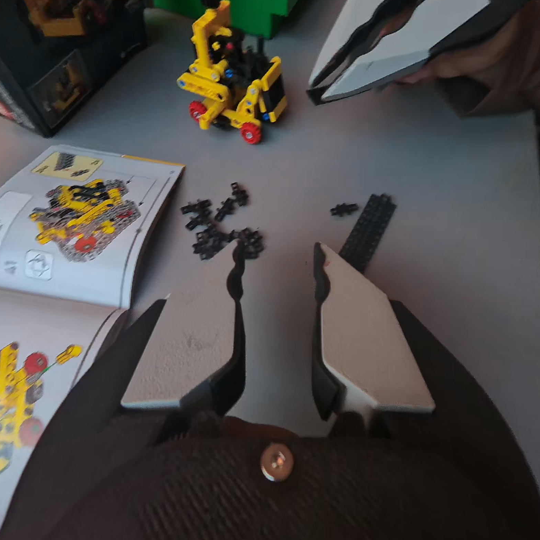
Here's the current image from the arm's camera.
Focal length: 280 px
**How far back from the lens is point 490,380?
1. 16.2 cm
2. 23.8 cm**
1.

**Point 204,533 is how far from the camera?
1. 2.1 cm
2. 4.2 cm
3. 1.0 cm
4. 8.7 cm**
2.

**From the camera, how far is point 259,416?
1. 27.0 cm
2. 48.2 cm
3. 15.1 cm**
3.

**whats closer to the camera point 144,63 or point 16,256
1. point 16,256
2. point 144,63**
1.

